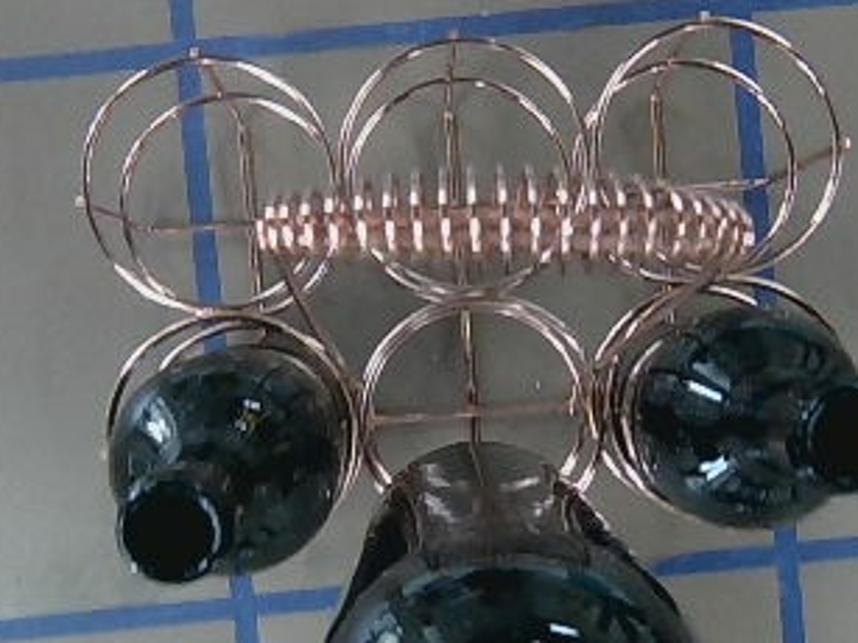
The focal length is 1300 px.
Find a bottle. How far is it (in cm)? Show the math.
Location: (230, 443)
Endpoints: (109, 479), (344, 443)
Span in the image = sqrt((344 - 109)^2 + (479 - 443)^2) = 238 px
Real span ≈ 7.3 cm
Depth = focal length * real span / span in the image = 1300 * 7.3 / 238 = 39.9 cm
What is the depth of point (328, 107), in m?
0.55
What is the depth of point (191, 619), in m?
0.56
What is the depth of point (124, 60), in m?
0.55
